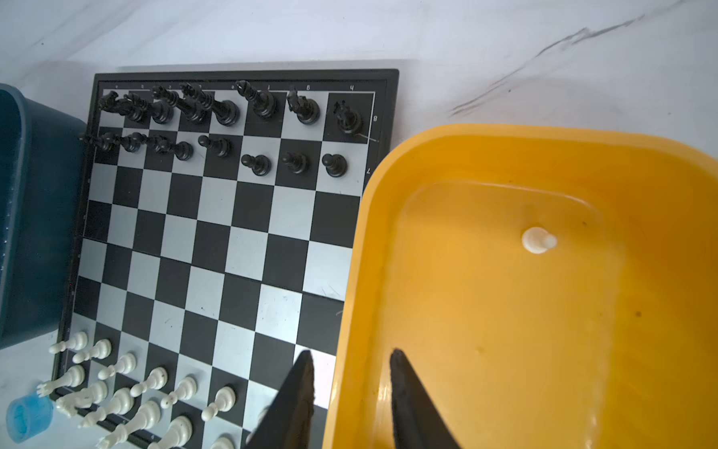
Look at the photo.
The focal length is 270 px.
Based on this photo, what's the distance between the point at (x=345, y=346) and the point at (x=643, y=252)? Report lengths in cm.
17.2 cm
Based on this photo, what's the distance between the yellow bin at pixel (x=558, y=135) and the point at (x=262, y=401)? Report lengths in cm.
24.8 cm
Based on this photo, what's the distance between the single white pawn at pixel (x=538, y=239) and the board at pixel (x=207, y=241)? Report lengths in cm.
24.7 cm
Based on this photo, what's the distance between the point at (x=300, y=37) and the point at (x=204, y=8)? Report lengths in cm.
11.8 cm
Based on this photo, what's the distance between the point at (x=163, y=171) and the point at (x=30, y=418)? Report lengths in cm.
30.6 cm
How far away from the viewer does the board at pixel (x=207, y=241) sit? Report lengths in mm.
225 mm
